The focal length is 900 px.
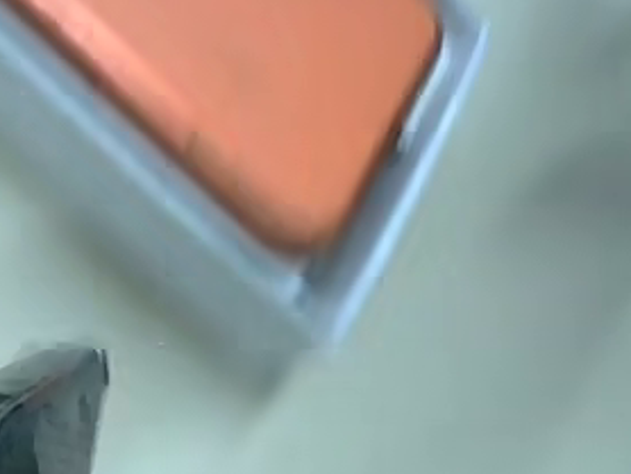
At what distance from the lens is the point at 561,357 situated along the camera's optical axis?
18.7 centimetres

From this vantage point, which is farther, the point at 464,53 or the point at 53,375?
the point at 464,53

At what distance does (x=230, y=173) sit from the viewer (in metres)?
0.13

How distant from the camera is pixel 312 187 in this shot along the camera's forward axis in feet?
0.47

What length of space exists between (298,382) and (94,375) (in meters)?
0.05

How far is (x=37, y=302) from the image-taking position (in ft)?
0.39

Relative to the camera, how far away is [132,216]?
126 millimetres

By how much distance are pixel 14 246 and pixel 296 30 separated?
0.06 metres

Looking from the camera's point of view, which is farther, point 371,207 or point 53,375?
point 371,207

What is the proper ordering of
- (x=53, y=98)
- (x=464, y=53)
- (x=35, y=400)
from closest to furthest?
1. (x=35, y=400)
2. (x=53, y=98)
3. (x=464, y=53)

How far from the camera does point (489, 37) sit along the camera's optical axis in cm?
20.5

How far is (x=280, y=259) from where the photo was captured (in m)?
0.14

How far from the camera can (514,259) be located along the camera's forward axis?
0.611ft

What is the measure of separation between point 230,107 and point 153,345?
0.124 ft

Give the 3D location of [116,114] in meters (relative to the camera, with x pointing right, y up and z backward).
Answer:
(-0.027, 0.017, -0.125)

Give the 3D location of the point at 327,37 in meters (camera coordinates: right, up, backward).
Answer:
(0.002, 0.034, -0.158)

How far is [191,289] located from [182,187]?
0.60 inches

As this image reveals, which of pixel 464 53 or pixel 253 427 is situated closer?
pixel 253 427

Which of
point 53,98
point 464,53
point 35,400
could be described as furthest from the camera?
point 464,53

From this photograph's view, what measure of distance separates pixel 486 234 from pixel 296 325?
6.4cm

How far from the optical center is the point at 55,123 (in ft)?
0.40

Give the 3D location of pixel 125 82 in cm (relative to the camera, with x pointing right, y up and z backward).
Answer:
(-2.6, 2.1, -12.6)
